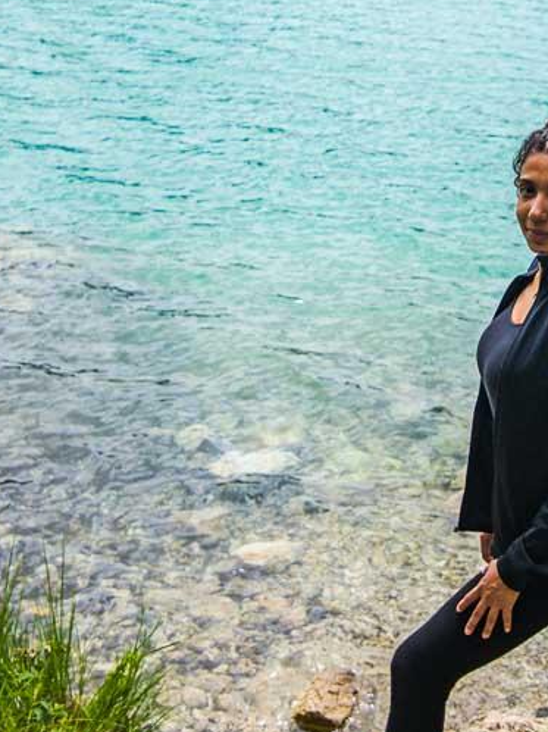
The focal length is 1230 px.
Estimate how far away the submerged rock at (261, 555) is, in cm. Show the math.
Edges: (233, 556), (298, 550)
Real size ≈ 35.3 cm
Size in the image = √((298 - 233)² + (556 - 550)²) = 65 px
Distance = focal length · real size / size in the image = 1230 · 35.3 / 65 = 668.0 cm
